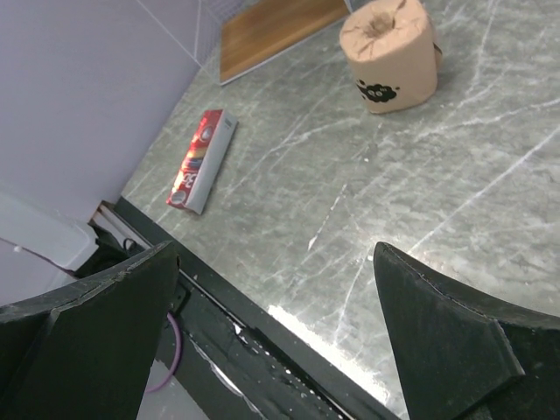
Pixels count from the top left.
Query: Is the tan-brown paper towel roll seen at x=388, y=37 leftwards compared to the claw?
Result: no
Query: Robot, how far forward along the tool axis is the tan-brown paper towel roll seen at x=388, y=37 from your fingertips in cm? No need to be exact. Just the number.
Result: 33
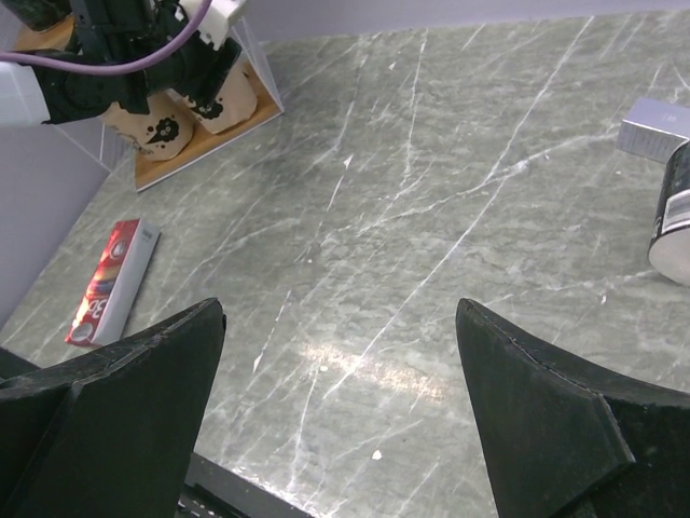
Query: Is the black-wrapped paper-towel roll seen at x=670, y=247 leftwards compared to the claw?
Result: no
Query: Robot, how far forward along the tool axis is the black-wrapped paper-towel roll seen at x=670, y=247 from your fingertips in cm? No need to be exact. Just the number.
Result: 15
